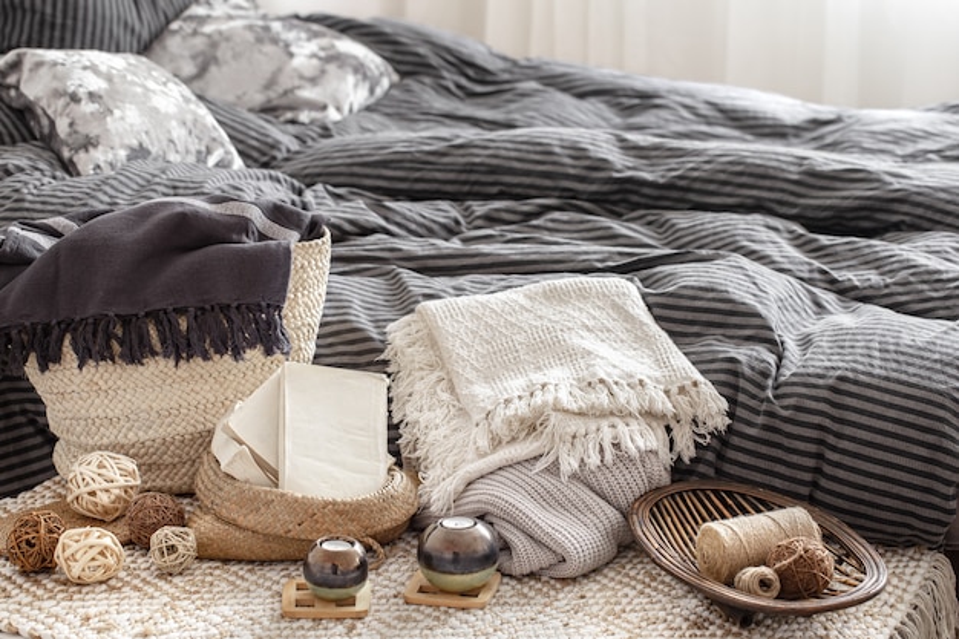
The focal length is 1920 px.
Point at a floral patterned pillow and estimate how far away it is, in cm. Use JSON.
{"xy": [273, 65], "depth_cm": 370.0}
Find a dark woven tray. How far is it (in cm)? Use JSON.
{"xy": [728, 500], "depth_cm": 225.0}
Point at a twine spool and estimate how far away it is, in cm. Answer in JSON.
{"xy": [748, 540], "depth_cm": 210.2}
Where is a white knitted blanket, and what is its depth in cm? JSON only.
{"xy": [541, 382], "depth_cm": 229.4}
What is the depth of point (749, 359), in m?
2.335
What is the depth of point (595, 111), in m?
3.688
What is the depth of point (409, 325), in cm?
245.4
